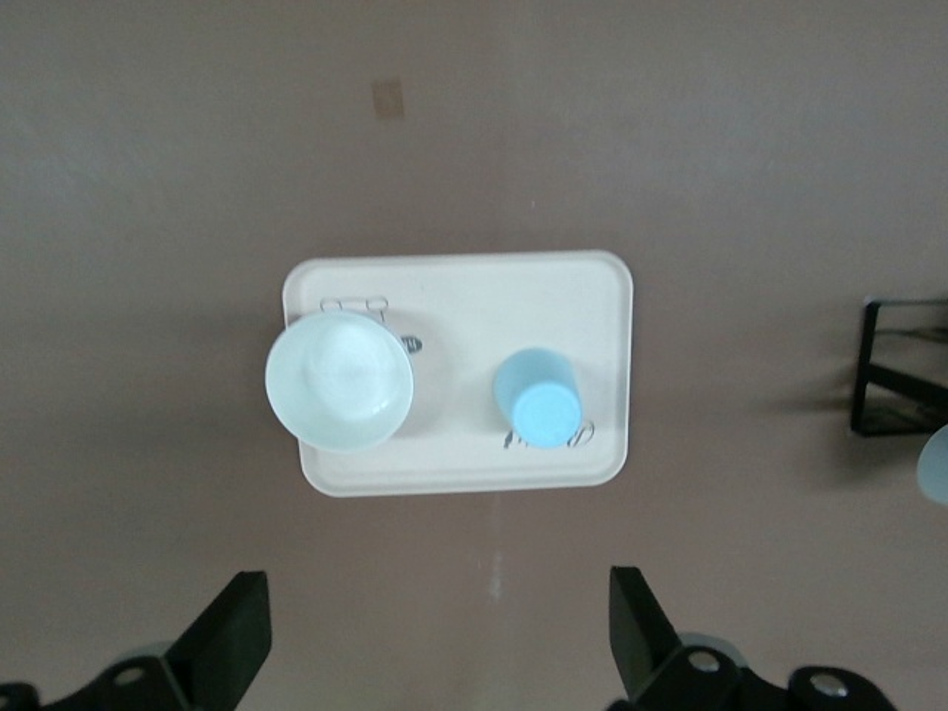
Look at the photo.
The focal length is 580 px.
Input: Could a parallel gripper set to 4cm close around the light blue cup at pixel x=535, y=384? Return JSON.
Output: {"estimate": false}
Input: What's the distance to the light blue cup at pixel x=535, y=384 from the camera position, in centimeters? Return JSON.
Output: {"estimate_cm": 44.7}
